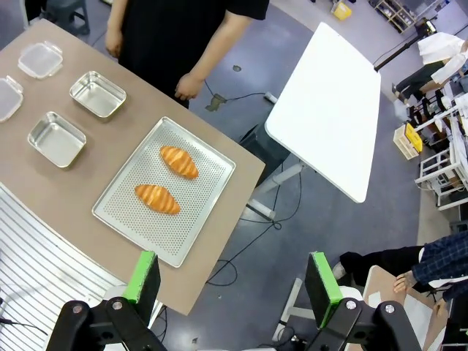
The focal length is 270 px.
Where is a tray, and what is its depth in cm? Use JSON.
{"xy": [170, 235], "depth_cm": 76.6}
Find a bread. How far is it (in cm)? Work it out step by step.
Location: (156, 197)
Edge pixels: (143, 184), (173, 213)
Apparent size = √((173 − 143)² + (213 − 184)²) = 42 px
Physical size ≈ 12.4 cm
Distance = focal length × physical size ÷ apparent size = 270 × 12.4 ÷ 42 = 79.7 cm
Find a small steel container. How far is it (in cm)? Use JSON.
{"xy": [95, 91], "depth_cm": 80.0}
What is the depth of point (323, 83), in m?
1.302
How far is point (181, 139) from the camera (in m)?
0.880
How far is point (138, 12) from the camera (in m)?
0.722
